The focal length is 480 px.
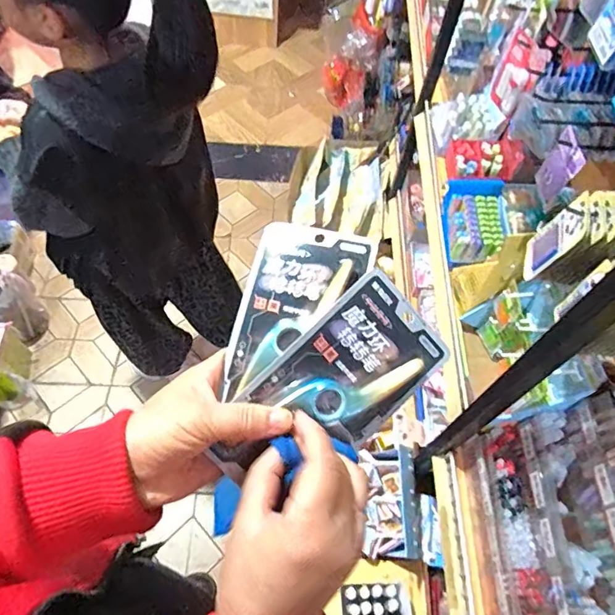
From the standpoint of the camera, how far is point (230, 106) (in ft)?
6.502

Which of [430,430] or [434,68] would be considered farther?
[434,68]

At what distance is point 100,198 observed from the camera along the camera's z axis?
28.73 inches

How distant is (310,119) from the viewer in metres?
2.004

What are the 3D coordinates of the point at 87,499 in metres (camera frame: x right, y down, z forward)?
(-0.134, 0.117, 0.290)

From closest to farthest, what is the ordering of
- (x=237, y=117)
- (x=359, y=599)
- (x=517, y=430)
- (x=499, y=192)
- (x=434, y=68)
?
1. (x=517, y=430)
2. (x=359, y=599)
3. (x=499, y=192)
4. (x=434, y=68)
5. (x=237, y=117)

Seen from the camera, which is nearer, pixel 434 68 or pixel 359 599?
pixel 359 599

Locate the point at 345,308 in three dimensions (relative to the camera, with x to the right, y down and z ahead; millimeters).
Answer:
(27, 1, 332)

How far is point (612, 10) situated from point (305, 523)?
63.1 centimetres

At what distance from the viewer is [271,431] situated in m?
0.305

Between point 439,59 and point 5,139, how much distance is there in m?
0.954

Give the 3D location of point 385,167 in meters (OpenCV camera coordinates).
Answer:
(0.262, -0.470, 1.597)

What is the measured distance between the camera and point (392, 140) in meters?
1.580

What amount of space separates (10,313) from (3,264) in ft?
0.498

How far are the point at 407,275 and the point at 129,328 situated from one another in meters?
0.756

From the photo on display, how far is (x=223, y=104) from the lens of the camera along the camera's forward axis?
1.972 m

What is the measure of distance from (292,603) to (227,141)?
6.428 feet

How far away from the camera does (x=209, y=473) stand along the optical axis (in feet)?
1.045

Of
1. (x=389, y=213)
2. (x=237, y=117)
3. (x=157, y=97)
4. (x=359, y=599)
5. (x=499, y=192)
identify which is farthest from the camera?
(x=237, y=117)

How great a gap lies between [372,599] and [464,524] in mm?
236

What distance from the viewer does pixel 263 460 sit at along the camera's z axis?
30.1 cm

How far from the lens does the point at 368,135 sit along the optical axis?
1634 mm
